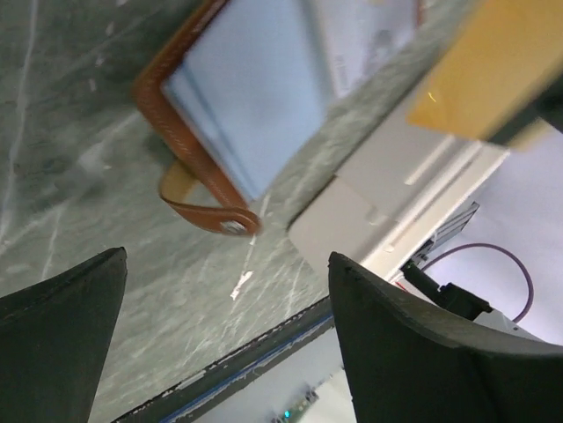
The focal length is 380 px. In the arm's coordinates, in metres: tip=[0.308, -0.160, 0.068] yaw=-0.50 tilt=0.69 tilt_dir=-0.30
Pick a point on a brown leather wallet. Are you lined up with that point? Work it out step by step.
Brown leather wallet: at (228, 219)
Spot straight below the gripper: (196, 228)
Error right in the picture ≈ 0.006 m
Error up in the picture ≈ 0.011 m
Picture right, in the arm's axes = (cos(yaw), sin(yaw)) = (cos(-0.50), sin(-0.50)) = (0.878, -0.479)
Picture up, in the arm's axes = (-sin(yaw), cos(yaw)) = (0.479, 0.878)
Move = error right × picture right + error up × picture up = 0.006 × (0.878, -0.479) + 0.011 × (0.479, 0.878) = (0.011, 0.007) m
Target = tip + move = (0.308, -0.160) + (0.011, 0.007) = (0.319, -0.153) m
Distance to move = √(0.011² + 0.007²) = 0.013 m
Lined up (within 0.02 m)? 0.013 < 0.02, so yes
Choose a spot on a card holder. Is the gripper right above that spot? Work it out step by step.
Card holder: at (233, 87)
Spot straight below the gripper: (196, 228)
Error right in the picture ≈ 0.032 m
Error up in the picture ≈ 0.048 m
Picture right, in the arm's axes = (cos(yaw), sin(yaw)) = (cos(-0.50), sin(-0.50)) = (0.878, -0.479)
Picture up, in the arm's axes = (-sin(yaw), cos(yaw)) = (0.479, 0.878)
Move = error right × picture right + error up × picture up = 0.032 × (0.878, -0.479) + 0.048 × (0.479, 0.878) = (0.051, 0.027) m
Target = tip + move = (0.308, -0.160) + (0.051, 0.027) = (0.359, -0.133) m
Distance to move = √(0.051² + 0.027²) = 0.058 m
Lined up (within 0.02 m)? 0.058 ≥ 0.02, so no
